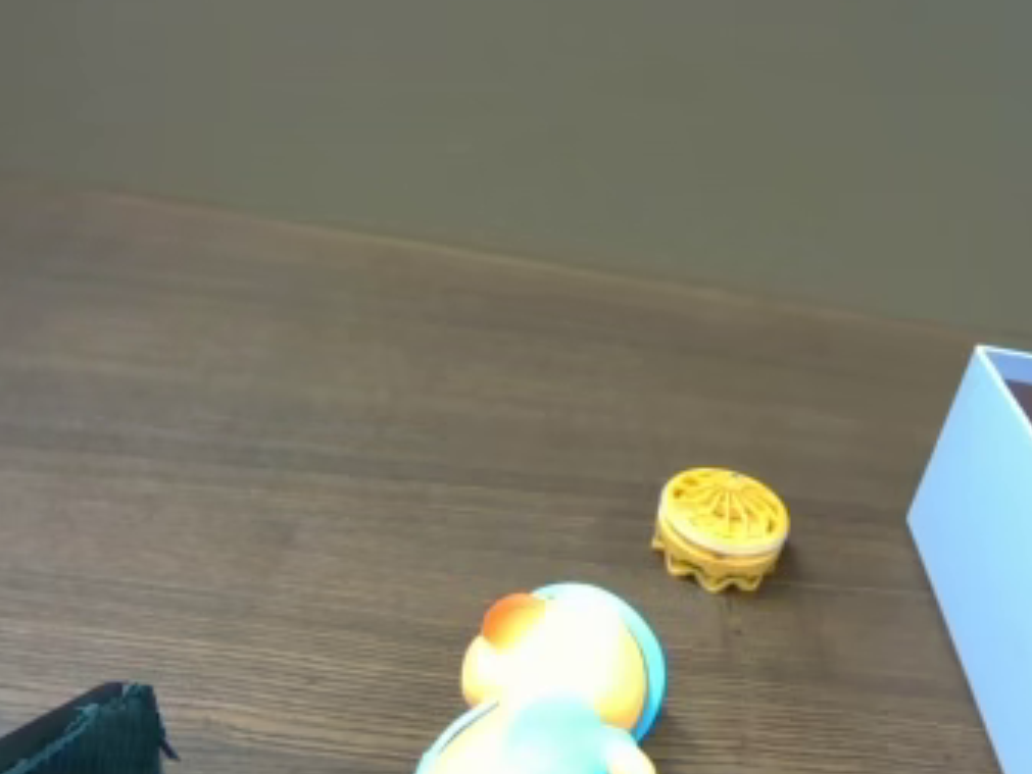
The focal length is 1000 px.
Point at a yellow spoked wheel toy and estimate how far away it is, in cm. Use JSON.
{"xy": [721, 512], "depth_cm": 38.6}
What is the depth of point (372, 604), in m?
0.341
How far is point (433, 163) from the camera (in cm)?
59.4
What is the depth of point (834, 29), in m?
0.560
